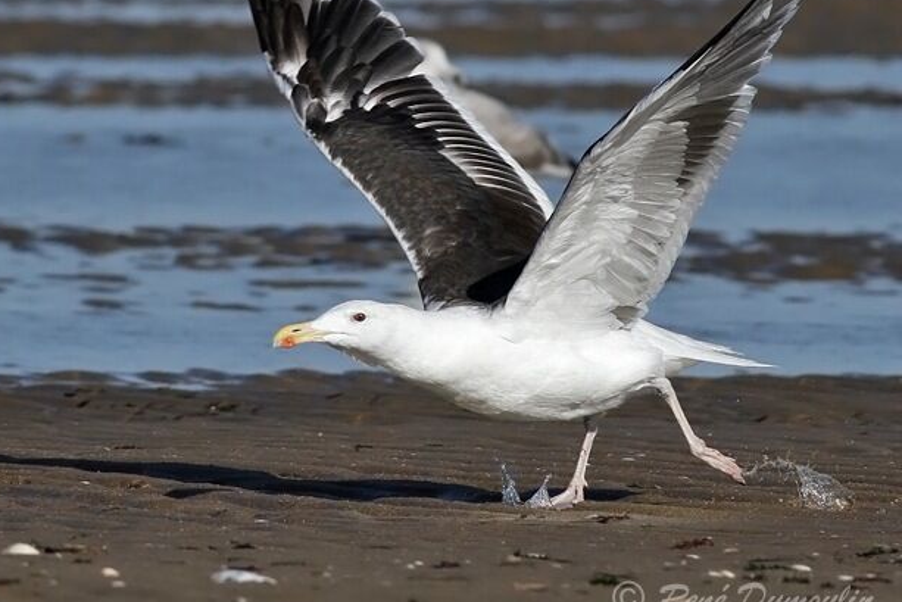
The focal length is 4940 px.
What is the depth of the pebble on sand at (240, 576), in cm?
1396.1
